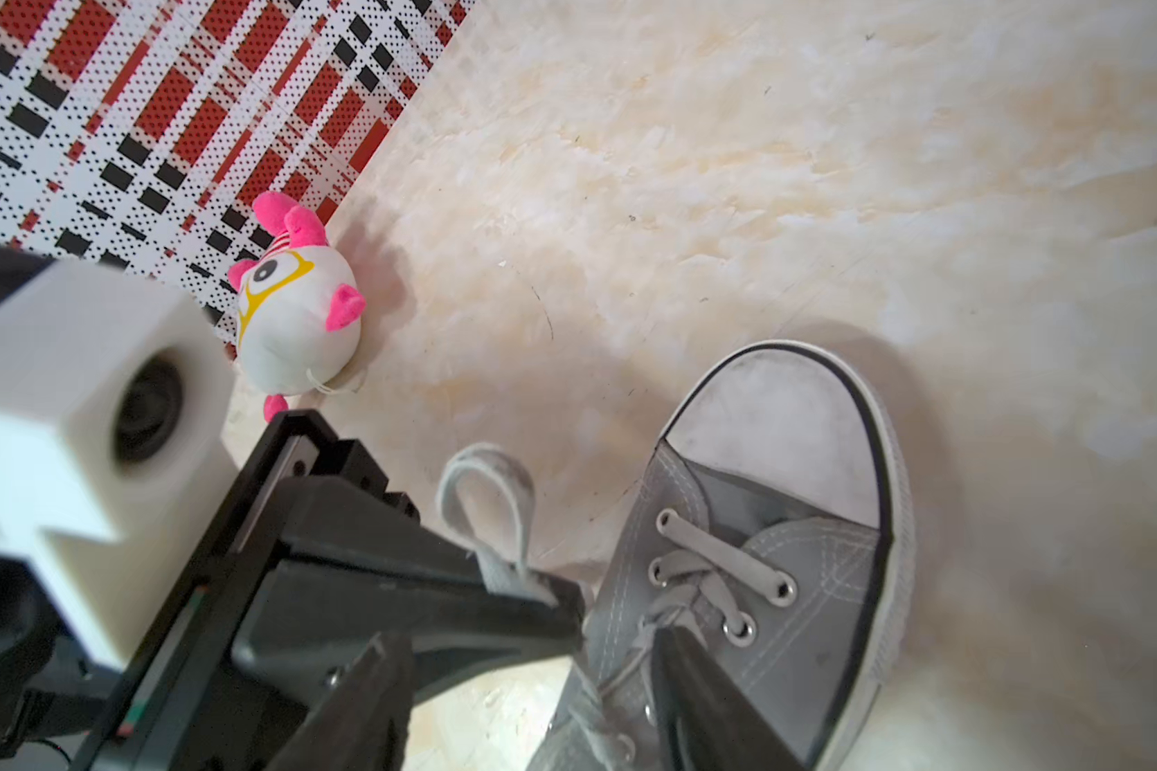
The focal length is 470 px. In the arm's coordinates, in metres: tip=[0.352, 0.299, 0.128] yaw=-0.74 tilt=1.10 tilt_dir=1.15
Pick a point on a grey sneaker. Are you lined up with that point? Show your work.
Grey sneaker: at (764, 554)
Where the gripper would land, going straight down: (631, 677)
Offset right in the image ≈ 0.041 m
Offset up in the image ≈ 0.031 m
Image right, in the arm's axes = (cos(yaw), sin(yaw)) = (cos(-0.74), sin(-0.74)) = (0.738, -0.674)
Image up, in the arm's axes = (-sin(yaw), cos(yaw)) = (0.674, 0.738)
Move = offset right × image right + offset up × image up = 0.041 × (0.738, -0.674) + 0.031 × (0.674, 0.738) = (0.051, -0.005) m
Goal = tip + move = (0.352, 0.299) + (0.051, -0.005) = (0.403, 0.294) m
Length of the move = √(0.051² + (-0.005)²) = 0.051 m
Lined up (within 0.02 m)? 0.051 ≥ 0.02, so no
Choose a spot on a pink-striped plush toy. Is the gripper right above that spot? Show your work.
Pink-striped plush toy: at (302, 302)
Where the gripper would land, going straight down: (631, 677)
Offset right in the image ≈ -0.231 m
Offset up in the image ≈ 0.236 m
Image right, in the arm's axes = (cos(yaw), sin(yaw)) = (cos(-0.74), sin(-0.74)) = (0.738, -0.674)
Image up, in the arm's axes = (-sin(yaw), cos(yaw)) = (0.674, 0.738)
Move = offset right × image right + offset up × image up = -0.231 × (0.738, -0.674) + 0.236 × (0.674, 0.738) = (-0.011, 0.330) m
Goal = tip + move = (0.352, 0.299) + (-0.011, 0.330) = (0.341, 0.629) m
Length of the move = √((-0.011)² + 0.330²) = 0.330 m
Lined up (within 0.02 m)? 0.330 ≥ 0.02, so no
